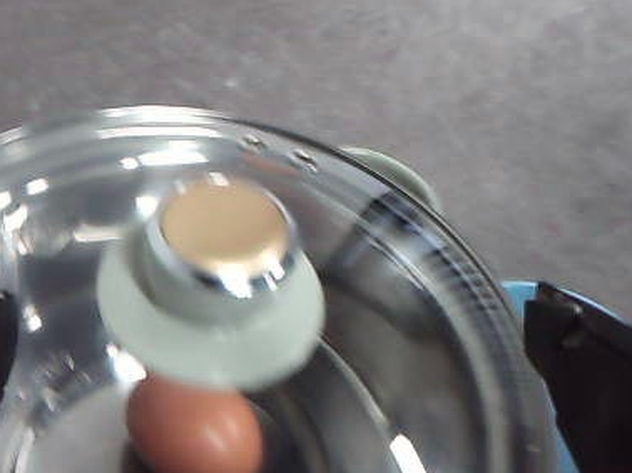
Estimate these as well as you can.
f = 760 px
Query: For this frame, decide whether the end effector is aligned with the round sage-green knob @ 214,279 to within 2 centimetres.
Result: no
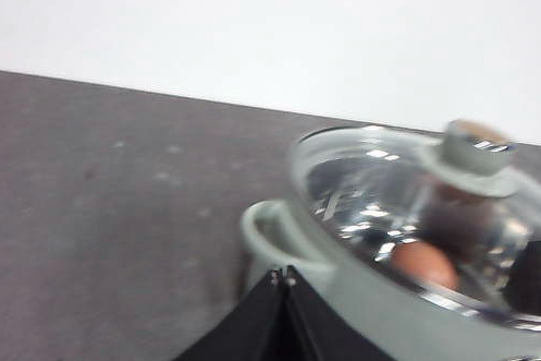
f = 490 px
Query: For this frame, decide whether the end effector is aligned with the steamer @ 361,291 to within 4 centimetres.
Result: no
